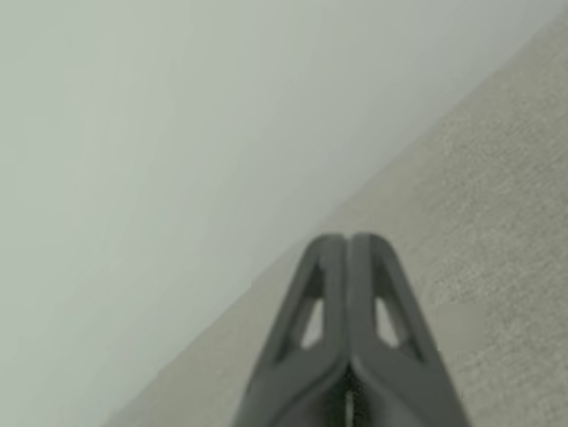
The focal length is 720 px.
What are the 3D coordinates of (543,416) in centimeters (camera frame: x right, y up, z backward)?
(8.4, -6.5, -22.3)

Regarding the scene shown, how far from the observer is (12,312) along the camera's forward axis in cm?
83.8

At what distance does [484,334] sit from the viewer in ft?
0.887

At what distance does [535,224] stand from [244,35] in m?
0.394

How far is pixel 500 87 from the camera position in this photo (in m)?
0.407

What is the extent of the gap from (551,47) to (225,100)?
1.114ft

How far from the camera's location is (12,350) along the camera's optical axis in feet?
2.877

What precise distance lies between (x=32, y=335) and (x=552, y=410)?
0.745 m

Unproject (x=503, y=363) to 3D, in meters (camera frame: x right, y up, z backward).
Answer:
(0.079, -0.054, -0.252)

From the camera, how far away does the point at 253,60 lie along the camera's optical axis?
2.076ft

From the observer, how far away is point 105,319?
83.4 cm

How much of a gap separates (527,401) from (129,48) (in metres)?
0.507

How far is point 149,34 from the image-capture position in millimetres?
630

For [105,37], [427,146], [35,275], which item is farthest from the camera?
[35,275]

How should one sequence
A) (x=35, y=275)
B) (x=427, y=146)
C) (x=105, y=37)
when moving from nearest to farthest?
(x=427, y=146)
(x=105, y=37)
(x=35, y=275)

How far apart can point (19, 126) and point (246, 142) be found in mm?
215

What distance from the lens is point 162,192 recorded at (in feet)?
2.374

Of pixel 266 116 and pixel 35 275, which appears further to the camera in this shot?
pixel 35 275

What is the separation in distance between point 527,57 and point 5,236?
1.907 feet

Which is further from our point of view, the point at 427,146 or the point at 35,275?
the point at 35,275

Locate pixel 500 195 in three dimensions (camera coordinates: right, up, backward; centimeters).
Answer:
(9.9, 0.9, -32.1)

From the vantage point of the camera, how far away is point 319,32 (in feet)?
2.009
